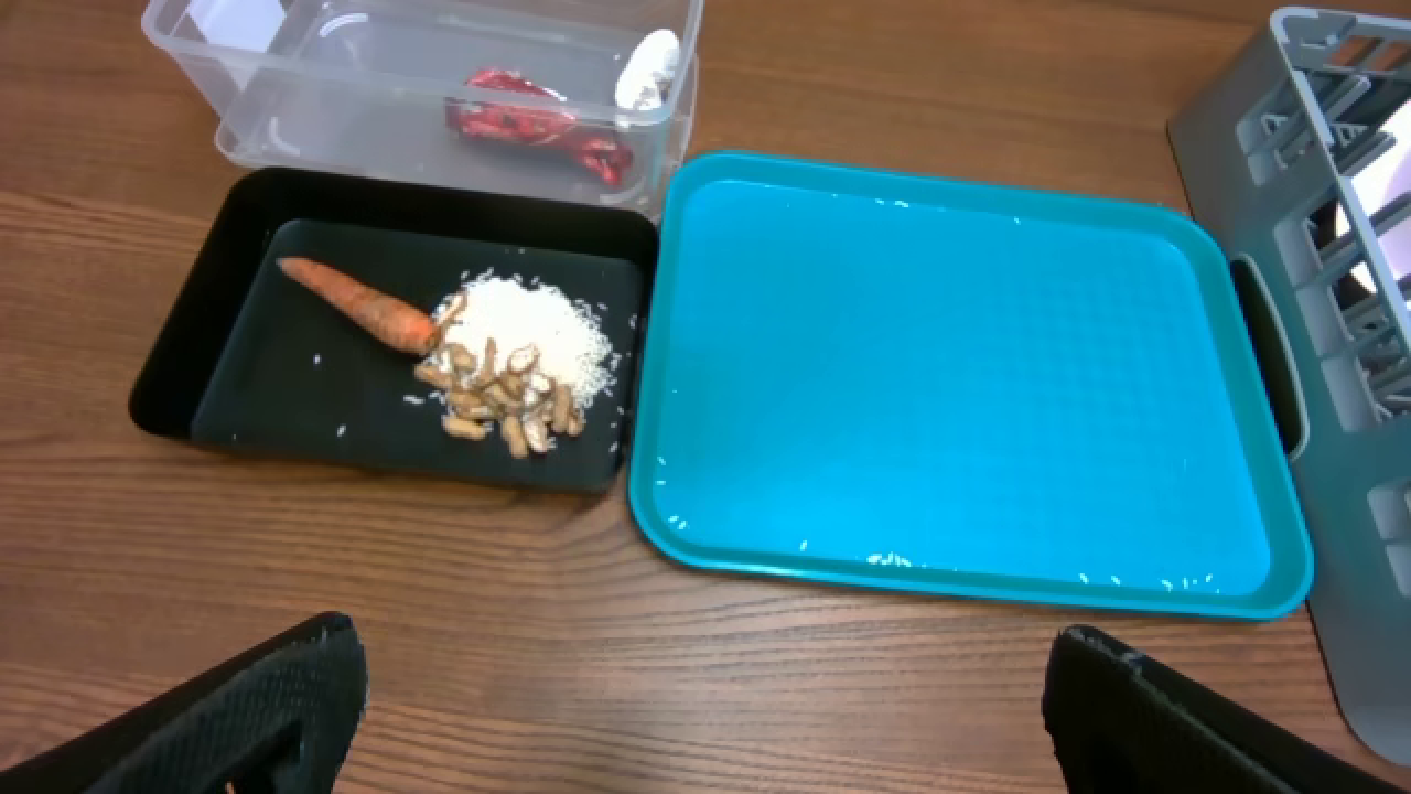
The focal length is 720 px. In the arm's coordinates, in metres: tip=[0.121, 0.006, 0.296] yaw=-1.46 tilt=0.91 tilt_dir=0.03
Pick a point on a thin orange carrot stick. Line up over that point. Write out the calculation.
Thin orange carrot stick: at (393, 320)
Spot straight below the gripper: (641, 718)
Gap right in the image ≈ -0.157 m
Gap up in the image ≈ 0.213 m
Image right, in the arm's axes = (cos(yaw), sin(yaw)) = (cos(-1.46), sin(-1.46)) = (0.111, -0.994)
Image up, in the arm's axes = (-sin(yaw), cos(yaw)) = (0.994, 0.111)
Move = gap right · image right + gap up · image up = -0.157 · (0.111, -0.994) + 0.213 · (0.994, 0.111) = (0.194, 0.180) m
Target = tip + move = (0.121, 0.006) + (0.194, 0.180) = (0.315, 0.186) m
Distance to move = √(0.194² + 0.180²) = 0.265 m
Lined up to begin with (within 0.02 m)? 0.265 ≥ 0.02, so no
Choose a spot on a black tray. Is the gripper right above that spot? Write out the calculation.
Black tray: at (232, 393)
Spot straight below the gripper: (641, 718)
Gap right in the image ≈ -0.250 m
Gap up in the image ≈ 0.172 m
Image right, in the arm's axes = (cos(yaw), sin(yaw)) = (cos(-1.46), sin(-1.46)) = (0.111, -0.994)
Image up, in the arm's axes = (-sin(yaw), cos(yaw)) = (0.994, 0.111)
Move = gap right · image right + gap up · image up = -0.250 · (0.111, -0.994) + 0.172 · (0.994, 0.111) = (0.143, 0.268) m
Target = tip + move = (0.121, 0.006) + (0.143, 0.268) = (0.264, 0.274) m
Distance to move = √(0.143² + 0.268²) = 0.304 m
Lined up (within 0.02 m)? 0.304 ≥ 0.02, so no
